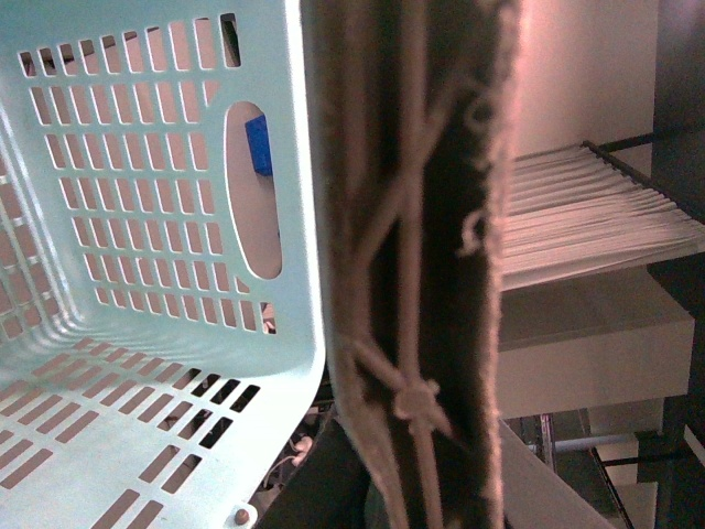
The camera sees the spot at pixel column 202, row 385 at a depth of 0.281 meters.
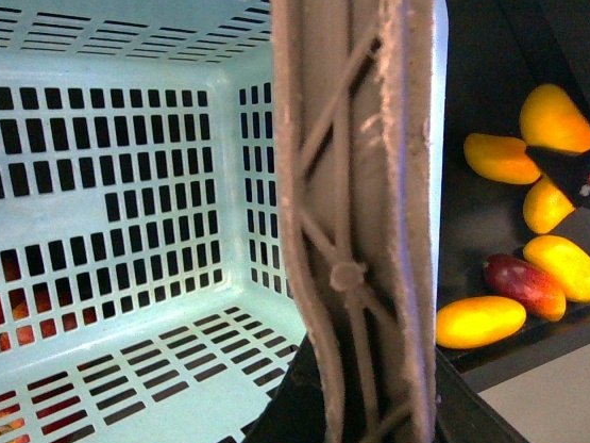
The camera sees the spot at pixel column 38, row 347 at a depth of 0.299 meters.
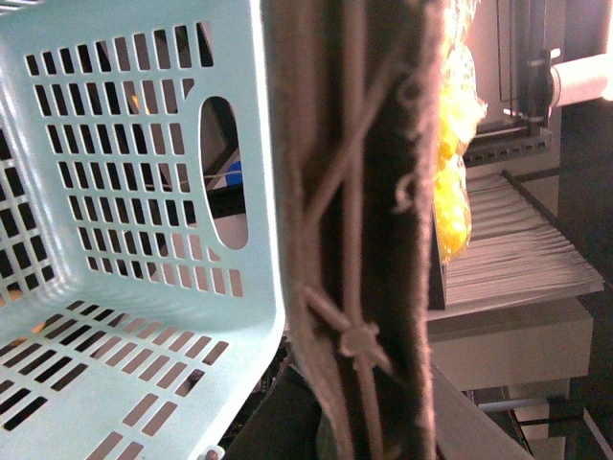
The camera sees the spot at pixel column 194, row 354 at a depth of 0.276 meters.
